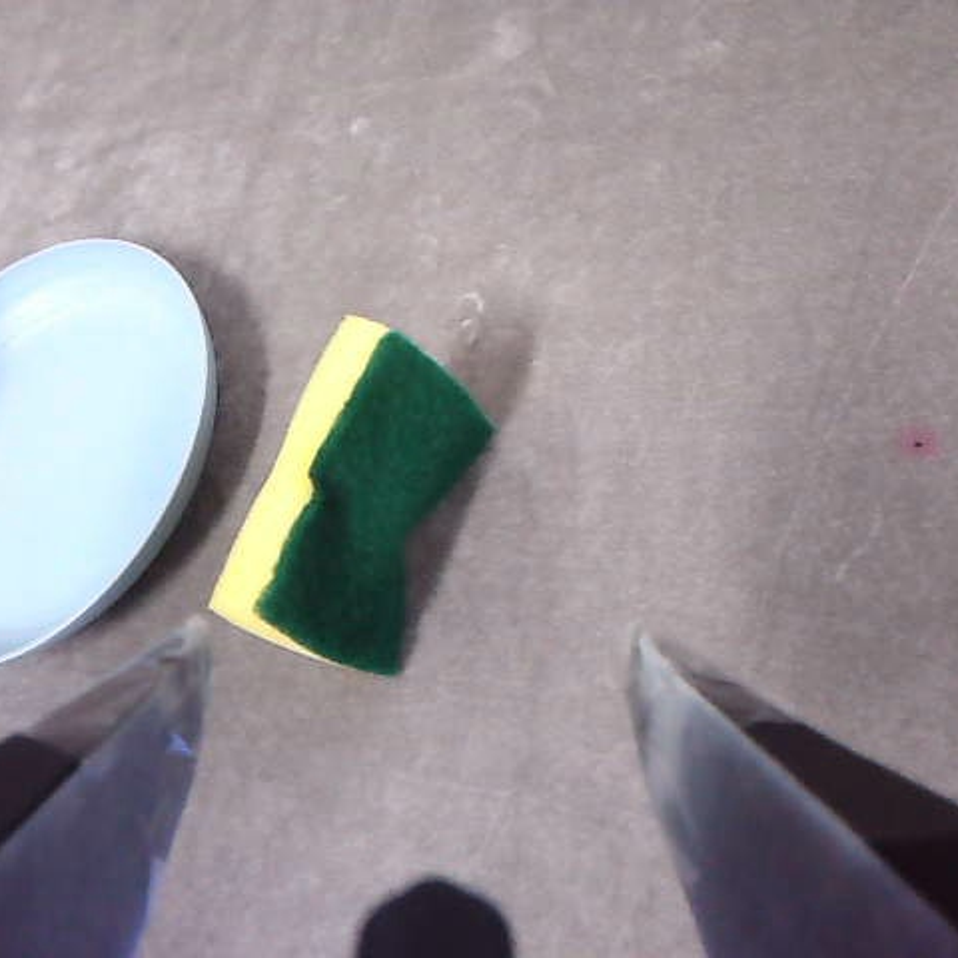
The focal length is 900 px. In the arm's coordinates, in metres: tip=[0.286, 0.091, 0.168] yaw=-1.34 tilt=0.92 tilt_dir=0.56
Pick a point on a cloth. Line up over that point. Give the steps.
Cloth: at (356, 495)
Going straight down, the gripper lands at: (622, 802)
Offset right in the picture ~ -0.066 m
Offset up in the picture ~ 0.087 m
Picture right, in the arm's axes = (cos(yaw), sin(yaw)) = (cos(-1.34), sin(-1.34)) = (0.229, -0.973)
Picture up, in the arm's axes = (-sin(yaw), cos(yaw)) = (0.973, 0.229)
Move = offset right * picture right + offset up * picture up = -0.066 * (0.229, -0.973) + 0.087 * (0.973, 0.229) = (0.070, 0.084) m
New position = tip + move = (0.286, 0.091) + (0.070, 0.084) = (0.356, 0.175) m
Distance to move = sqrt(0.070**2 + 0.084**2) = 0.109 m
Lined up before the move (within 0.02 m)? 0.109 >= 0.02, so no
